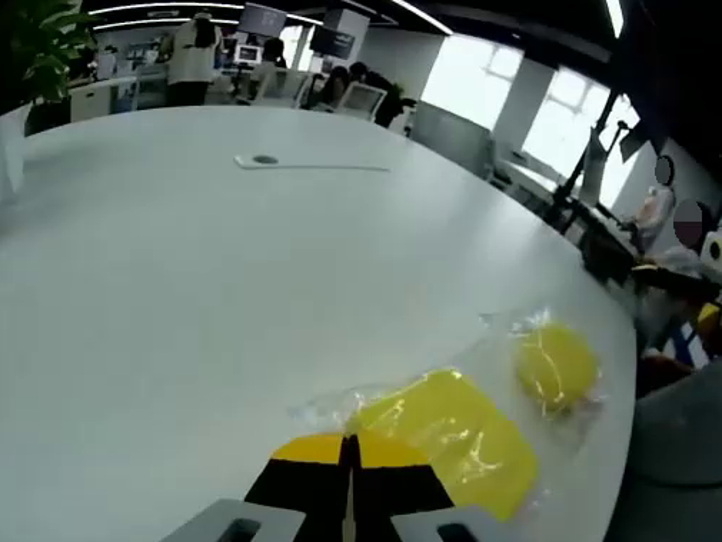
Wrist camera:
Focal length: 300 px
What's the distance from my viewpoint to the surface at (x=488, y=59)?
3757 millimeters from the camera.

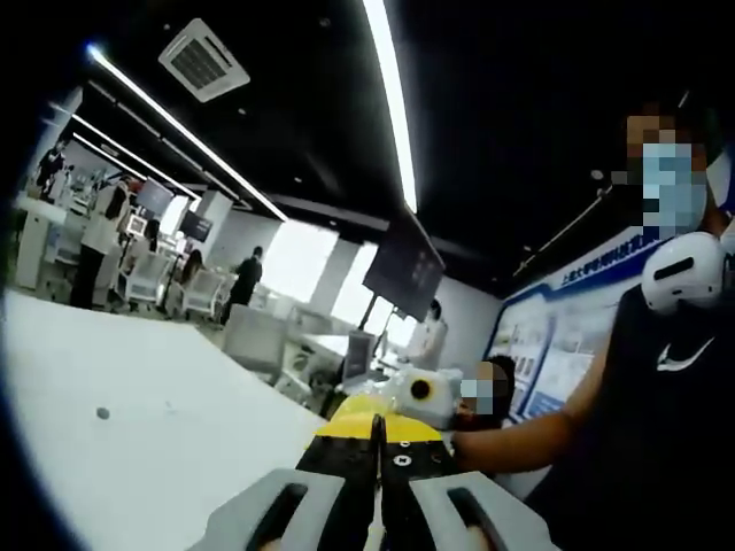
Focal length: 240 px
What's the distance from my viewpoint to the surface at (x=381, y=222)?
4025 millimeters from the camera.

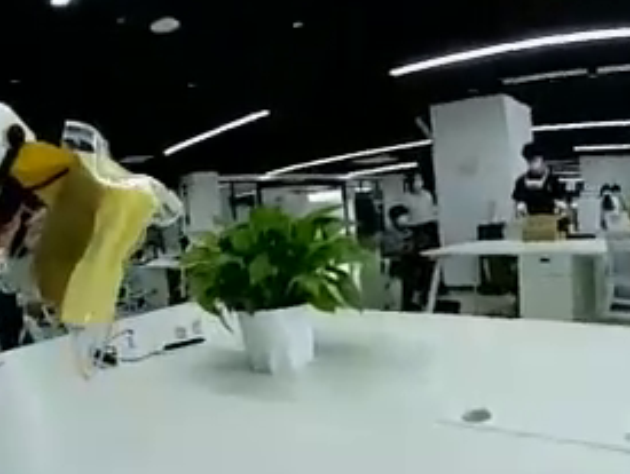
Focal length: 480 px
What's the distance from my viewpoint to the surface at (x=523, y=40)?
3615 millimeters from the camera.

